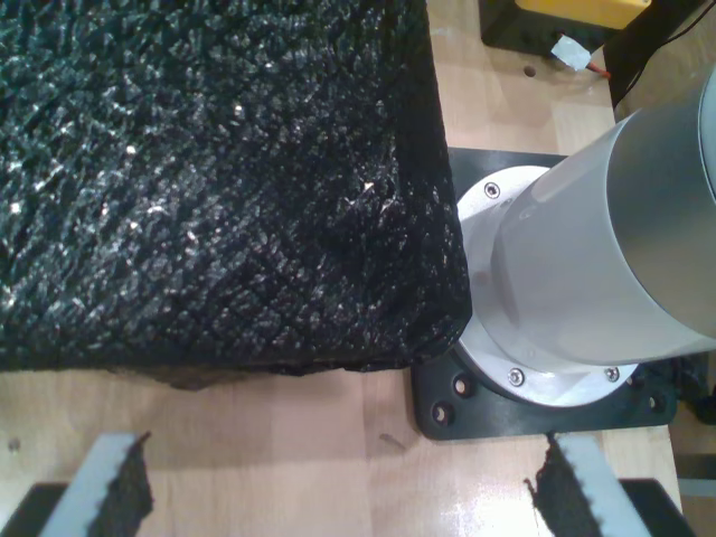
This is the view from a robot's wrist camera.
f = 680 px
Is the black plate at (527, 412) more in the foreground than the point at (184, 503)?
No
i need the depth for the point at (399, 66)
255 millimeters
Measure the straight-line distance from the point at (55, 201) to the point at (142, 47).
59 millimeters
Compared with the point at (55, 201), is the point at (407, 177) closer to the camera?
No
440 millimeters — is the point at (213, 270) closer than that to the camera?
Yes
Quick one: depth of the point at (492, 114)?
373 millimeters
